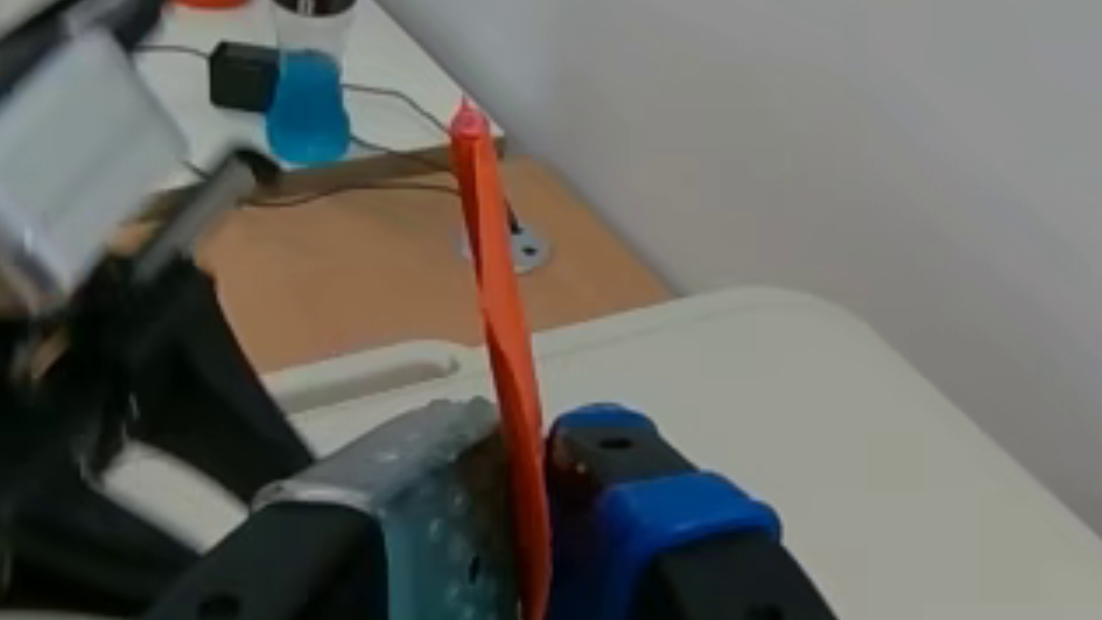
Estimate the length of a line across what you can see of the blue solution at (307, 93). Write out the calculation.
Real size: about 9.0 cm
Opposite edges: (307, 54), (307, 166)
Size in pixels = 166 - 54 = 112 px
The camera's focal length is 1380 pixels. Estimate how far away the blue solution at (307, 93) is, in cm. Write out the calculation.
Depth = focal length * real size / size in pixels = 1380 * 9.0 / 112 = 110.9 cm
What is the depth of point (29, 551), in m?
0.274
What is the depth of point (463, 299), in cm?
104.2
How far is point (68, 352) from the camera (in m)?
0.289
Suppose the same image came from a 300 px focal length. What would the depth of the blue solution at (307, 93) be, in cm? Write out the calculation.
Depth = focal length * real size / size in pixels = 300 * 9.0 / 112 = 24.1 cm
